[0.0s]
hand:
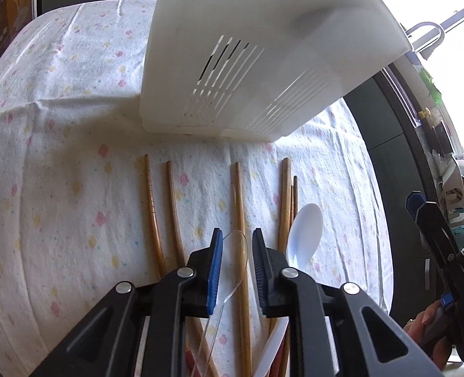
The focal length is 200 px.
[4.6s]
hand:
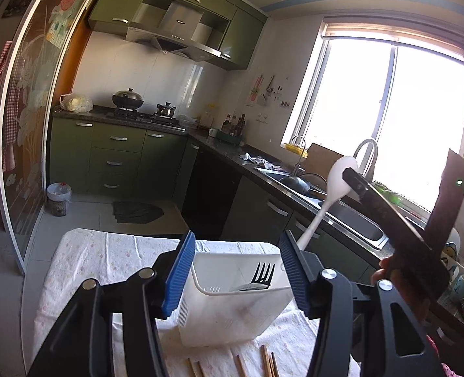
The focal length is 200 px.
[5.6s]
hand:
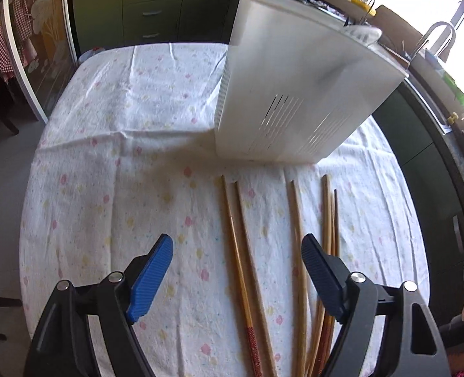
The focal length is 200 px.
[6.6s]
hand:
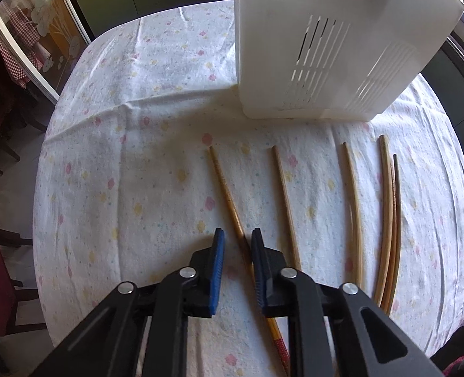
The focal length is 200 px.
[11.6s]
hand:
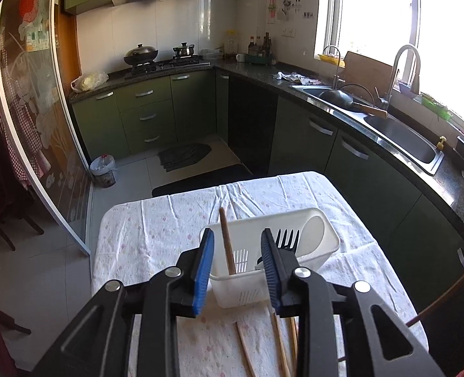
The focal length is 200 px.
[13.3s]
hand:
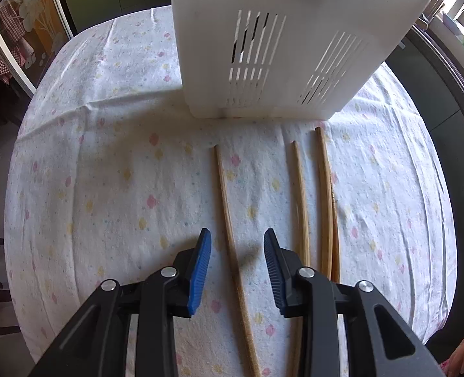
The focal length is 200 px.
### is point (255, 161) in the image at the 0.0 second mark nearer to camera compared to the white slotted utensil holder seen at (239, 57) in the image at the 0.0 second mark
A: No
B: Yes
A

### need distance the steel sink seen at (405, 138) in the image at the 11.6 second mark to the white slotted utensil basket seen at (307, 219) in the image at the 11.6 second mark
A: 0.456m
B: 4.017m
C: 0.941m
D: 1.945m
C

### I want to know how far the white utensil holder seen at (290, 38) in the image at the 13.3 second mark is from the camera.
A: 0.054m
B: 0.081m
B

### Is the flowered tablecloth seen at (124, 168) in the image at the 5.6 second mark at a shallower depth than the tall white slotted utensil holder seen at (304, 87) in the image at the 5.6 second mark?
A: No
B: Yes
A

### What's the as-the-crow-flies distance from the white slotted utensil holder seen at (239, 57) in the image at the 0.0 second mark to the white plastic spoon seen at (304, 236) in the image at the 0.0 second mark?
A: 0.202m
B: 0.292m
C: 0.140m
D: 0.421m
C

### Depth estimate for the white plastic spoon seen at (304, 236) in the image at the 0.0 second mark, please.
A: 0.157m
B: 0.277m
A

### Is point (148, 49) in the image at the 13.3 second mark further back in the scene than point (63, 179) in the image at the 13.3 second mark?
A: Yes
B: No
A

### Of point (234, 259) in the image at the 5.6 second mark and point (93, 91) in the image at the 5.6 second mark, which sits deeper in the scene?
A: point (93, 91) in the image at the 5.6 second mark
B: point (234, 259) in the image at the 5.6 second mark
A

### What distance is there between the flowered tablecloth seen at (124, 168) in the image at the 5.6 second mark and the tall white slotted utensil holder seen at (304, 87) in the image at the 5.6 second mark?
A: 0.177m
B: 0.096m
A

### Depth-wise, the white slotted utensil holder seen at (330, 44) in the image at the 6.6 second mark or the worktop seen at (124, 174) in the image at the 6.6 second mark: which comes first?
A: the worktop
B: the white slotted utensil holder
B

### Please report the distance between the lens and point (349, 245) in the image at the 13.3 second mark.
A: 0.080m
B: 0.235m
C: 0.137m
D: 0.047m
C

